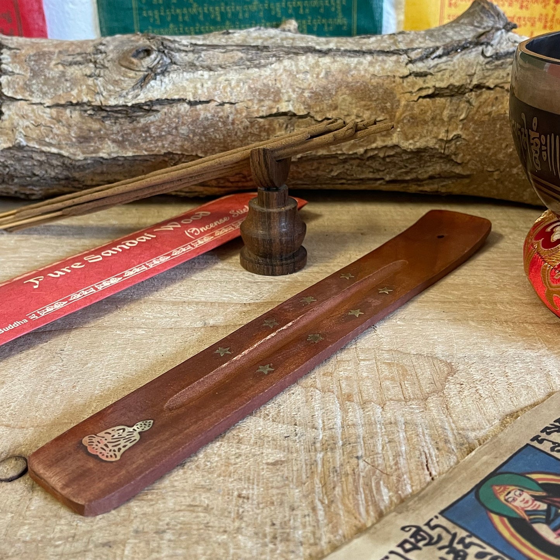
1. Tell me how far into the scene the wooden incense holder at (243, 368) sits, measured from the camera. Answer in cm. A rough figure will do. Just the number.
37
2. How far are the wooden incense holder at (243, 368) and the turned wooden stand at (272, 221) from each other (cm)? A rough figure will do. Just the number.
9
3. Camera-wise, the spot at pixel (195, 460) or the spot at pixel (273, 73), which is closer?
spot at pixel (195, 460)
